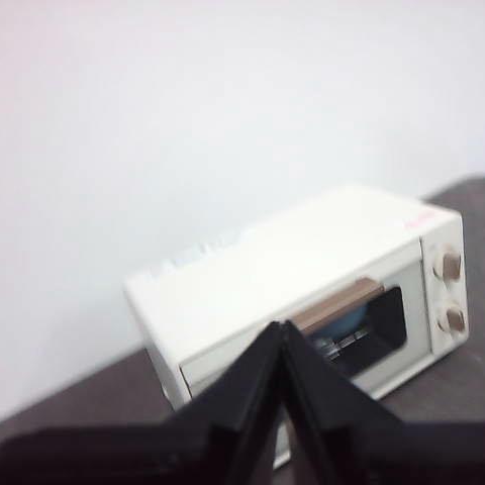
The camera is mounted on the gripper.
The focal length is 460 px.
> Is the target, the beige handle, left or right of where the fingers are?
right
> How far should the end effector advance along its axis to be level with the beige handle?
approximately 27.4 cm
